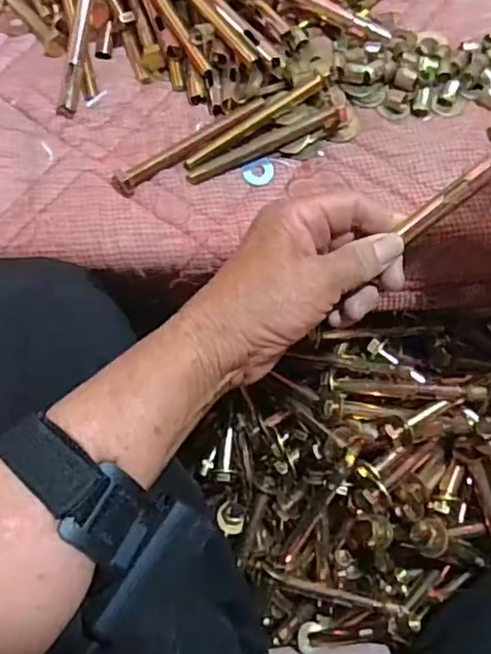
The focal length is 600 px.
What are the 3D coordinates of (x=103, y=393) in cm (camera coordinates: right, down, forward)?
(-6.4, 3.0, 27.1)

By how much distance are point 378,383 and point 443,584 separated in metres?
0.180

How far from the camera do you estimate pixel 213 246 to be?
0.363 meters

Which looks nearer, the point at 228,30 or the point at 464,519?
the point at 228,30

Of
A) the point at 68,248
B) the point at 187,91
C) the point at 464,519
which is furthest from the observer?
the point at 464,519

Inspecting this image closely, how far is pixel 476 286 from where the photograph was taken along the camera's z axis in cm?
39.8

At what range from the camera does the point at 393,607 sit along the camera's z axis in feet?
1.431

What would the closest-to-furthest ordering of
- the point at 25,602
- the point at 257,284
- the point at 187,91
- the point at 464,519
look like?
the point at 25,602, the point at 257,284, the point at 187,91, the point at 464,519

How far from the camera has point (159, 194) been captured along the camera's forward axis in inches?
14.59

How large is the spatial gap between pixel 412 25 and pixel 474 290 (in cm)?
19.6

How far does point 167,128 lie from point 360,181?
13.0 centimetres

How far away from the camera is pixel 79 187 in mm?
372

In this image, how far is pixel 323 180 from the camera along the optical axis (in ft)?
1.235

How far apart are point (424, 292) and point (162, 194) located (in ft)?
0.605

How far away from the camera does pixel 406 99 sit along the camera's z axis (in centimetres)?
39.0

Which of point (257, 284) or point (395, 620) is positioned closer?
point (257, 284)

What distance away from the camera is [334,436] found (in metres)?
0.423

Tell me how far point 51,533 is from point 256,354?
0.121 metres

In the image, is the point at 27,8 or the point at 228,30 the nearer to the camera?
the point at 228,30

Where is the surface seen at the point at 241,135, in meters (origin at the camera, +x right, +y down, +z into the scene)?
(-0.003, -0.122, 0.378)

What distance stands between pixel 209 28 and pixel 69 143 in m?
0.118

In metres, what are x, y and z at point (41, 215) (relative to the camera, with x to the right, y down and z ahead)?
(-0.124, -0.068, 0.364)

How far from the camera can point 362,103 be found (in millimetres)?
393
